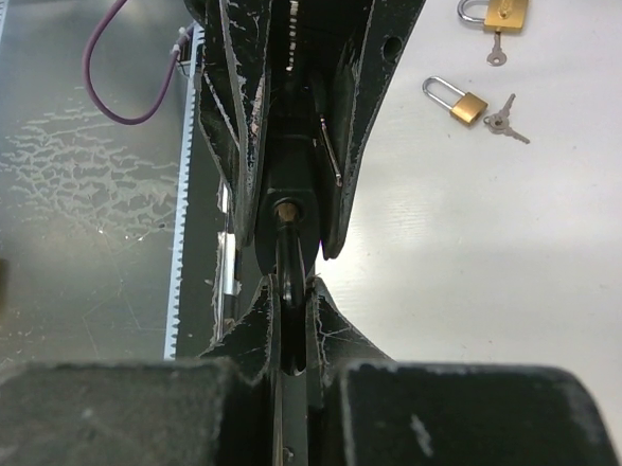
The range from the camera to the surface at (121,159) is five hundred thirty-four millimetres.
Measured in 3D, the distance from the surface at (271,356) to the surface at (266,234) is eighty millimetres.
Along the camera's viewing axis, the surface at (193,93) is five hundred thirty-four millimetres out.
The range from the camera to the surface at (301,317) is one hundred five millimetres.
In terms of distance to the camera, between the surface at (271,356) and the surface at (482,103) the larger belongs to the surface at (482,103).
